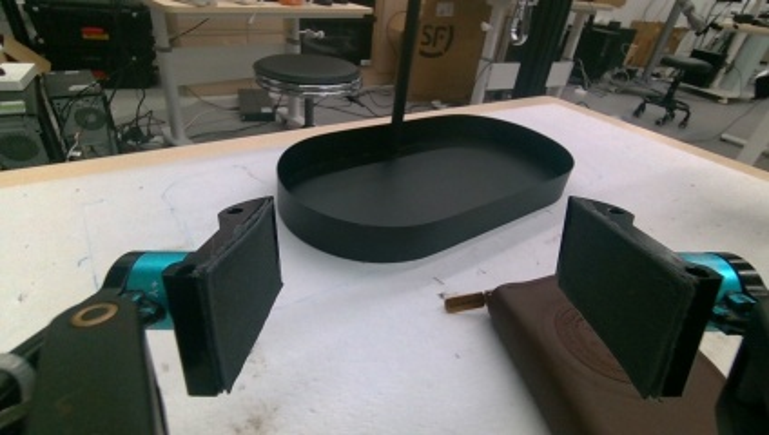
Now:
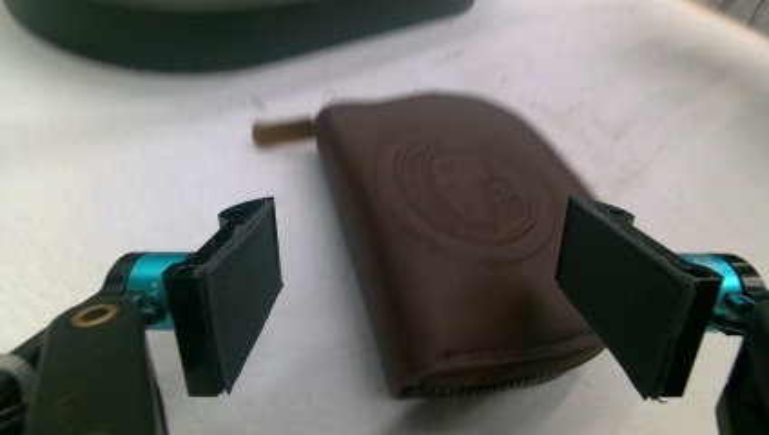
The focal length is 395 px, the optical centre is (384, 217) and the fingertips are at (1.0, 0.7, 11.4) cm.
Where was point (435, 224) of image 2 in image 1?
[595, 372]
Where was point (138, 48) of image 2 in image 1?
[366, 248]
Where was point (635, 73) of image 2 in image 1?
[709, 242]
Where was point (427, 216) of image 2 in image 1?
[585, 363]
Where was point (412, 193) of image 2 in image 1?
[571, 345]
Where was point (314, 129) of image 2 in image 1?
[486, 301]
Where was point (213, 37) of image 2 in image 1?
[411, 240]
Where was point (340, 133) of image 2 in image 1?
[511, 303]
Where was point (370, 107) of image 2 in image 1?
[527, 288]
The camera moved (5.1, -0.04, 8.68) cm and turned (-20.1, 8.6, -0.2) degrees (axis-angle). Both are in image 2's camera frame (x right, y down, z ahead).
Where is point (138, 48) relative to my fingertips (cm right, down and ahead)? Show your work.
Match in image 1: (366, 248)
Lens distortion: small
Without the rotation = (366, 248) rotated by (20.1, -8.6, 0.2) degrees = (303, 105)
Parallax in x = 303 − 138 = 165 px
Pixels from centre = 303 − 384 = -81 px
Depth = (focal length × move right − pixels from centre × move ahead) ÷ parallax = (395 × 5.1 − (-81) × 8.68) ÷ 165 = (2014.5 − (-703.08)) ÷ 165 = 2717.58 ÷ 165 = 16.5 cm
Right of the camera = (x − centre x) × depth ÷ focal length = (138 − 384) × 16.5 ÷ 395 = -10.3 cm
Down from the camera = (y − centre y) × depth ÷ focal length = (48 − 217) × 16.5 ÷ 395 = -7.1 cm
Offset = (right, down, depth) − fingertips = (-10.3, -7.1, 16.5) − (1.0, 0.7, 11.4) = (-11.3, -7.8, 5.1) cm
Is that point where the fingertips would close? no
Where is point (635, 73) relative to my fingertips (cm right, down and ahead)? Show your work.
Match in image 1: (709, 242)
Lens distortion: small, but the point shifts too little to triangulate reliably
Depth by eye ≈ 27.6 cm
Right of the camera ≈ 17.7 cm
Down from the camera ≈ -10.2 cm
Offset = (right, down, depth) − fingertips = (17.7, -10.2, 27.6) − (1.0, 0.7, 11.4) = (16.7, -10.9, 16.2) cm
Is that point where the fingertips would close? no
